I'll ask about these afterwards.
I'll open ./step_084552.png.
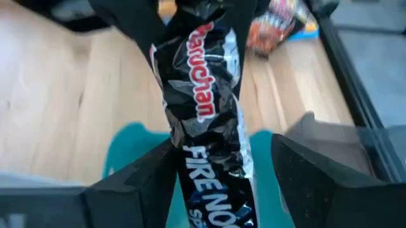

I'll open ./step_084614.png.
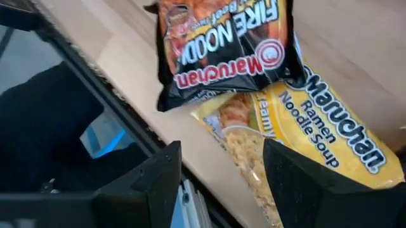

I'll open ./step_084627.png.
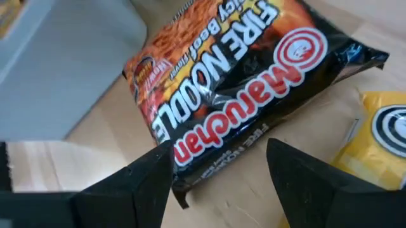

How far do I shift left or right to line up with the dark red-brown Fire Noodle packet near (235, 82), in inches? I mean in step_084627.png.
right 0.2 inches
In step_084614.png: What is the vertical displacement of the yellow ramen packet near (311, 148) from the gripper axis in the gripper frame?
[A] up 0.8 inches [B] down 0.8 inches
B
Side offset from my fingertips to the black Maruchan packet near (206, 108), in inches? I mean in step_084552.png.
left 0.4 inches
